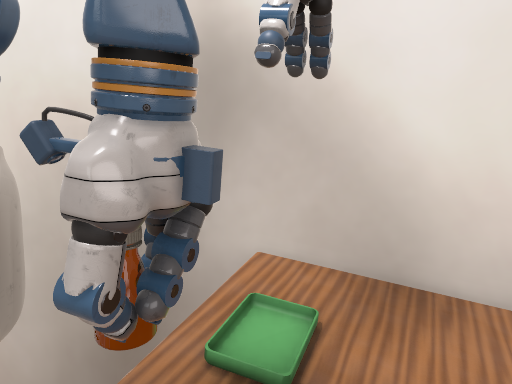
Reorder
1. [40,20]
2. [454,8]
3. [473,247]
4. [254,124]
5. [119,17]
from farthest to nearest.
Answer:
[40,20]
[254,124]
[473,247]
[454,8]
[119,17]

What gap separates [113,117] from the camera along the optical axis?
8.21 inches

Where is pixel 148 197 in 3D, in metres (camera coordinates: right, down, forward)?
(-0.057, 0.003, 0.210)

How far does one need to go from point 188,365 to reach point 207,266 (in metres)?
0.403

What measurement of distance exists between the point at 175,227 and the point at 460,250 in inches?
20.19

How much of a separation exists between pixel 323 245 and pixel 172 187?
50.5 cm

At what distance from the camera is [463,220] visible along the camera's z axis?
0.598m

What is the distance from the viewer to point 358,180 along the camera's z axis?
64.4 cm

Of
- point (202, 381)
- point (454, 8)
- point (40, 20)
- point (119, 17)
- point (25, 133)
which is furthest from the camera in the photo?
point (40, 20)

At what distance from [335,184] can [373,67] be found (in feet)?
0.630

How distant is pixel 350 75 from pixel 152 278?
0.487 metres

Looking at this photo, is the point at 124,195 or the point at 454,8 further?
the point at 454,8

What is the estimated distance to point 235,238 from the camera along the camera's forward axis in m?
0.749

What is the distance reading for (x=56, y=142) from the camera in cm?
25.2

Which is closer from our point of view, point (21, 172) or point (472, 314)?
point (472, 314)

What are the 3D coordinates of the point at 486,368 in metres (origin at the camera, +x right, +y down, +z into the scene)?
(0.245, 0.188, 0.419)

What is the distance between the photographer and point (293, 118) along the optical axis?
66.2 centimetres

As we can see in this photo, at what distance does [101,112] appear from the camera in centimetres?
21.5

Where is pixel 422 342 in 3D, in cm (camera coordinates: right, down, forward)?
(19.2, 17.4, 45.5)

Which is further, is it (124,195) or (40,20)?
(40,20)

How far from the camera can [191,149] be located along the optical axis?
219 millimetres

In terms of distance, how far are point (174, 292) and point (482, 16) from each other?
21.77 inches

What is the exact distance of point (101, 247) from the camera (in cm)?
20.2
